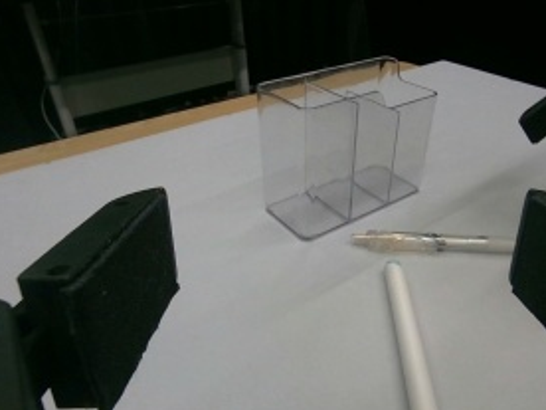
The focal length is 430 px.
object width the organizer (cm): 13
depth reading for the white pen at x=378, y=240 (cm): 31
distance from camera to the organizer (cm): 28
